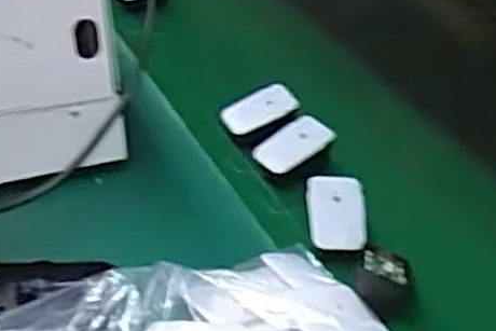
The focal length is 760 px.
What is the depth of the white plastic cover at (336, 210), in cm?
62.6
